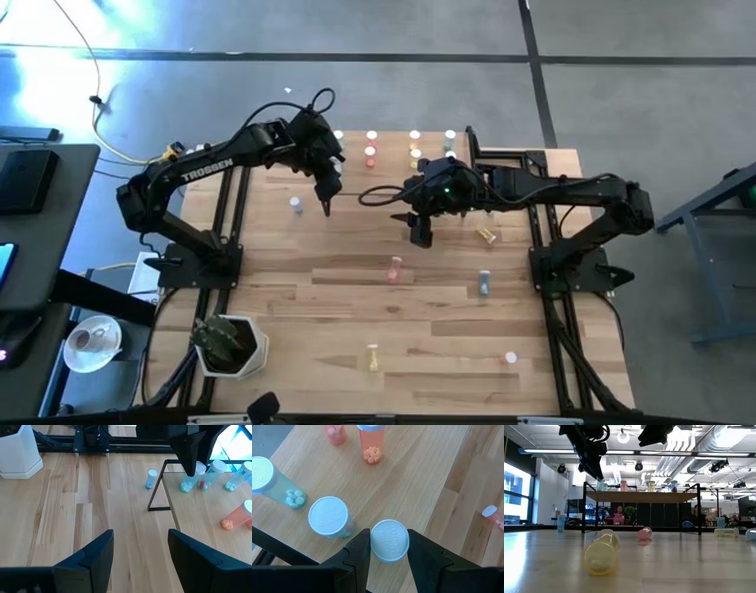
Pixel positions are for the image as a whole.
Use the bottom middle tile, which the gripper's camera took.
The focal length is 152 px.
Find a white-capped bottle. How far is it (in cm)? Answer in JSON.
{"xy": [389, 541], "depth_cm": 9.5}
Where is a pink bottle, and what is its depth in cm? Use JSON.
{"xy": [499, 519], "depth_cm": 30.3}
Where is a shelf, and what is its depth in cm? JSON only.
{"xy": [414, 480], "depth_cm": 17.1}
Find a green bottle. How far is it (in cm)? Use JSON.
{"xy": [266, 482], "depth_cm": 10.3}
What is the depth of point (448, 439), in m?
0.184
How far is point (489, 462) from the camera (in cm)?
34.0
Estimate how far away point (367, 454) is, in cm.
16.8
